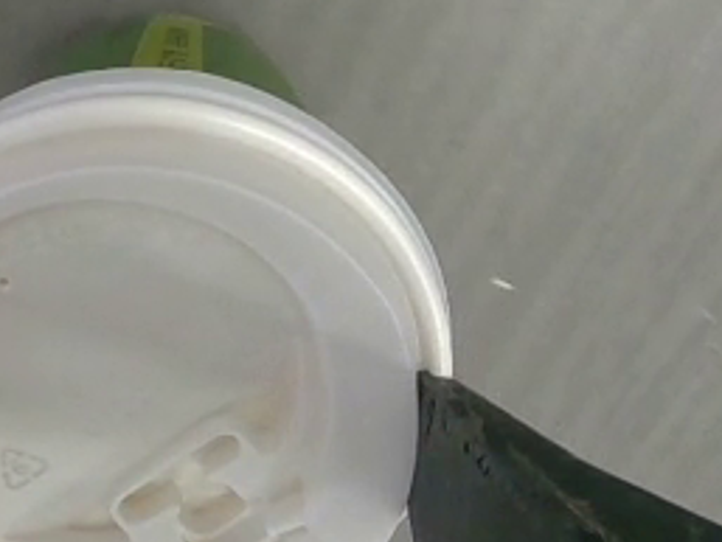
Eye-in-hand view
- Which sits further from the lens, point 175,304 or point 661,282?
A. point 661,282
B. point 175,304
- A
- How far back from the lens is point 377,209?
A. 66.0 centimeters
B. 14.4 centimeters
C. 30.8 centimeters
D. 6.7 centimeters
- B
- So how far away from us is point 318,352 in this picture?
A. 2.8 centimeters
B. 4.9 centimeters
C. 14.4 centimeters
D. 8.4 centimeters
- C
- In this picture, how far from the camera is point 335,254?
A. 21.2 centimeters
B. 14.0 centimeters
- B
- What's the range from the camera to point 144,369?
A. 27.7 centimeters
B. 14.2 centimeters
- B
